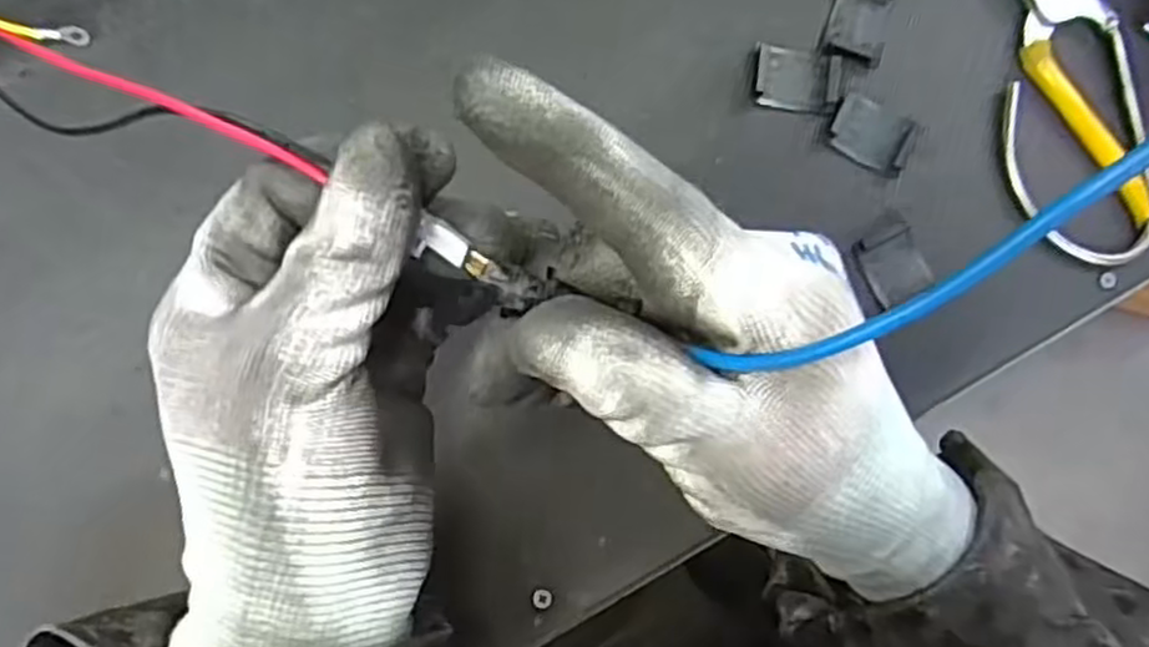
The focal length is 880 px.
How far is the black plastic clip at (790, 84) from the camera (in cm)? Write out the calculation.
Edge pixels: (751, 75), (840, 75)
Real size ≈ 3.7 cm
Size in the image = 840 - 751 = 89 px
Depth = focal length · real size / size in the image = 880 · 3.7 / 89 = 36.6 cm
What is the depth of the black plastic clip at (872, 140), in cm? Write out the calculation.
Edge pixels: (833, 114), (909, 156)
Real size ≈ 3.6 cm
Size in the image = √((909 - 833)² + (156 - 114)²) = 87 px
Depth = focal length · real size / size in the image = 880 · 3.6 / 87 = 36.4 cm
